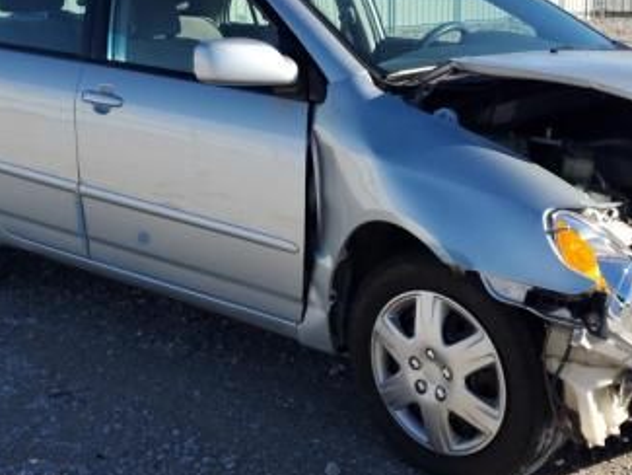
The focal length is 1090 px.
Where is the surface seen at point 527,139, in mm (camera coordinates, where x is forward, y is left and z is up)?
(3662, -717, 332)

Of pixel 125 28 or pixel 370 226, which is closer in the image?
pixel 370 226

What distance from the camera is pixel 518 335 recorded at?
3150mm

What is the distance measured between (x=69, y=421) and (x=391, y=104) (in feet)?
5.41

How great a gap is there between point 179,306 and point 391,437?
180 cm

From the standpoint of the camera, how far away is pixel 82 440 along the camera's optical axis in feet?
12.7

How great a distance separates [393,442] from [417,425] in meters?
0.11

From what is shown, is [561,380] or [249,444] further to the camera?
[249,444]

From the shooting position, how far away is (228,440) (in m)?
3.84

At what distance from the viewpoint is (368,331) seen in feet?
11.7

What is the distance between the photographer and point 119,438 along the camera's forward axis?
387 centimetres

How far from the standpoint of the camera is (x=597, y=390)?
3.06 meters

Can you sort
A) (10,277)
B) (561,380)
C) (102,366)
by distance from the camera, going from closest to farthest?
(561,380) → (102,366) → (10,277)

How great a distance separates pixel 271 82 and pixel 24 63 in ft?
5.35

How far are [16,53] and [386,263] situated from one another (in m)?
2.27

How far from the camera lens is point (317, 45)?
12.3 feet

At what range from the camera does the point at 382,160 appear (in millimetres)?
3448

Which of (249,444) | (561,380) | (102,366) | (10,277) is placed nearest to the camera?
(561,380)

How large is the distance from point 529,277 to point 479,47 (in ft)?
4.46

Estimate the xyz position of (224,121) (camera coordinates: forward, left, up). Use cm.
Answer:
(388, 32, 41)

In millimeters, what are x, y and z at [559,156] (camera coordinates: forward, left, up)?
(3634, -817, 271)

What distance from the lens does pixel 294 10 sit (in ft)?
12.6
